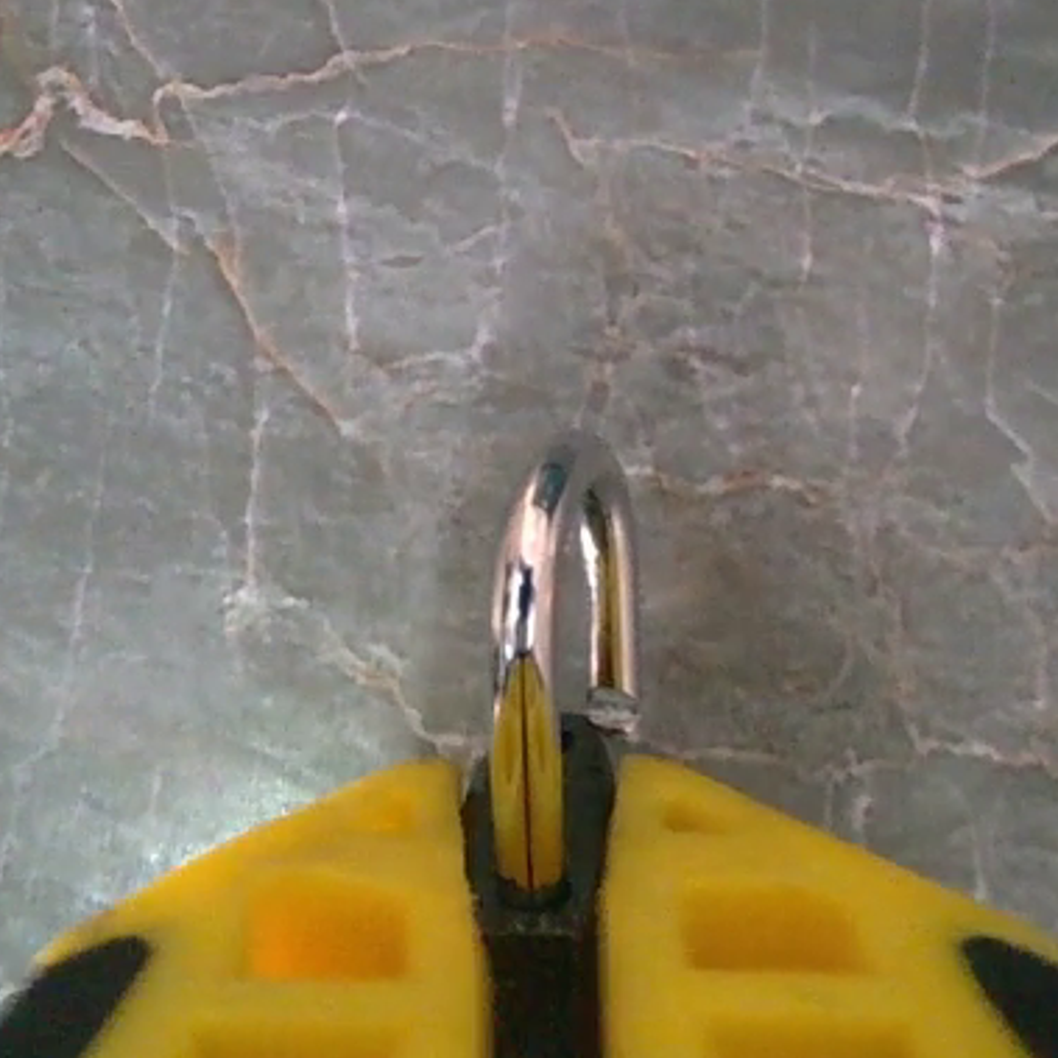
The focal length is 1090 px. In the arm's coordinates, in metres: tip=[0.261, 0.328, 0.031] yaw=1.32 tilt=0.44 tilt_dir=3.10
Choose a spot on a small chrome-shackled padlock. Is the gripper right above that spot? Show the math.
Small chrome-shackled padlock: pixel (529, 612)
Going straight down, the gripper lands at: (554, 820)
Offset right in the picture: about -0.002 m
Offset up in the picture: about 0.019 m
Picture right, in the arm's axes = (cos(yaw), sin(yaw)) = (cos(1.32), sin(1.32)) = (0.248, 0.969)
Picture up, in the arm's axes = (-sin(yaw), cos(yaw)) = (-0.969, 0.248)
Move = offset right * picture right + offset up * picture up = -0.002 * (0.248, 0.969) + 0.019 * (-0.969, 0.248) = (-0.019, 0.003) m
New position = tip + move = (0.261, 0.328) + (-0.019, 0.003) = (0.242, 0.331) m
Length of the move = sqrt((-0.019)^2 + 0.003^2) = 0.019 m
Lined up (within 0.02 m)? 0.019 < 0.02, so yes
